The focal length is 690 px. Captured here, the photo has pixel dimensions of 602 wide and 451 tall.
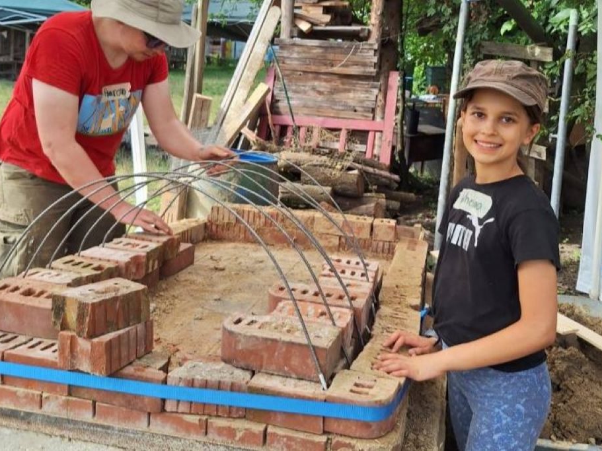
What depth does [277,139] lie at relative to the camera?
338 inches

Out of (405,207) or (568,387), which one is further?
(405,207)

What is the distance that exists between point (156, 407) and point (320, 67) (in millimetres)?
7026

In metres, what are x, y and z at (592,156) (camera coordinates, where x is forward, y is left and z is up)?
(5.38, -2.30, 0.55)

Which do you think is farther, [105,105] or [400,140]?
[400,140]

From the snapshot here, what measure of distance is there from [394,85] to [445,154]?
2.21 m

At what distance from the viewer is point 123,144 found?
1168 cm

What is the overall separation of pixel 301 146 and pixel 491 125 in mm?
5989

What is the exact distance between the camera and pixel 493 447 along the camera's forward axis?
2183 mm

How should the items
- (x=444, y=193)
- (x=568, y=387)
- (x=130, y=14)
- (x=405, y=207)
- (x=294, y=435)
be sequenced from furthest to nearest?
(x=405, y=207) > (x=444, y=193) > (x=568, y=387) > (x=130, y=14) > (x=294, y=435)

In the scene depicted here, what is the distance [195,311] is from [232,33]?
58.0 feet

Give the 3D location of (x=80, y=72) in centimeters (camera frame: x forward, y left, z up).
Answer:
(288, 92, 63)

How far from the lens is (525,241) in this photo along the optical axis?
1.92 meters

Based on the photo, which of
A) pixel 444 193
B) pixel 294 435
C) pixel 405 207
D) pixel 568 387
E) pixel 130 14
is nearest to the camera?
pixel 294 435

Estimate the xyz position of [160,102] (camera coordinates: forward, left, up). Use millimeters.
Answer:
(3508, 714, 627)

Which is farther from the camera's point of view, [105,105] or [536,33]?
[536,33]

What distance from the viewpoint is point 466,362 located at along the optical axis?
2018 mm

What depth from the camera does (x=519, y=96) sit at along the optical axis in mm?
1993

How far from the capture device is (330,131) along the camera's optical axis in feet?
27.8

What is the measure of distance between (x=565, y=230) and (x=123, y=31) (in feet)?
22.7

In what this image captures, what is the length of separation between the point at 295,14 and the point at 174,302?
21.2 feet

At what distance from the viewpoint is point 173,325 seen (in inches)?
110

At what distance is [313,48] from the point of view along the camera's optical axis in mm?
8577
